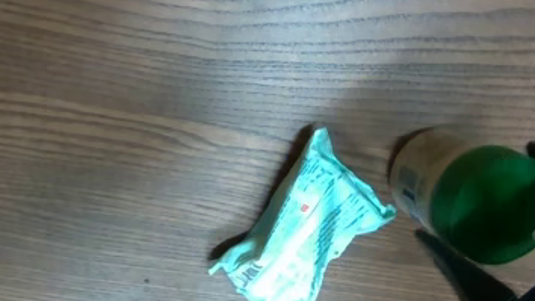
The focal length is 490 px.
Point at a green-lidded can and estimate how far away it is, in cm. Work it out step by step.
Pixel: (470, 188)
Edges: (443, 238), (499, 145)
Size in the image = sqrt((499 - 443)**2 + (238 - 145)**2) = 109 px
Actual size ~ 6.0 cm
Distance from the camera = focal length * actual size / size in the image = 490 * 6.0 / 109 = 27.0 cm
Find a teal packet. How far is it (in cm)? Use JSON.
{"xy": [325, 207], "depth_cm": 31.2}
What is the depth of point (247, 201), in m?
0.340
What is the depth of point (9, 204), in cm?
32.0
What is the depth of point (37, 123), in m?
0.307
